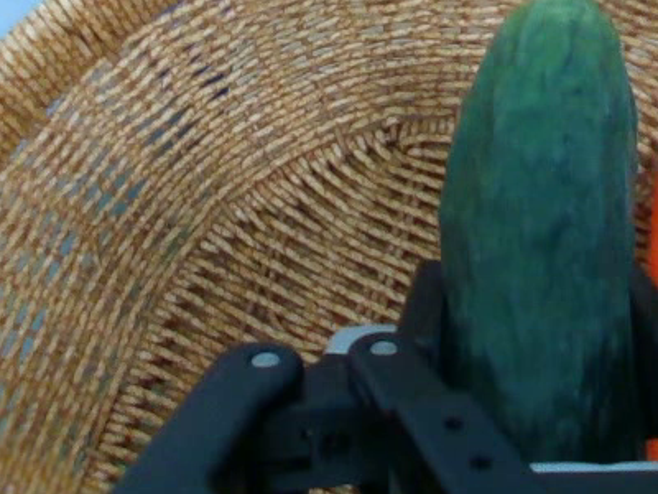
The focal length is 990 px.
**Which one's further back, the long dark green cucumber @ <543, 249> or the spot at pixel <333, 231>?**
spot at pixel <333, 231>

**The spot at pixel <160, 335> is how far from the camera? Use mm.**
298

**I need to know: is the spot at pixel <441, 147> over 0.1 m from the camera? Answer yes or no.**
yes

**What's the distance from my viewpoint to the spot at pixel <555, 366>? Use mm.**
153

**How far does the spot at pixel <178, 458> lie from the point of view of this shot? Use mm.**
121

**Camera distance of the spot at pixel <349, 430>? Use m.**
0.145

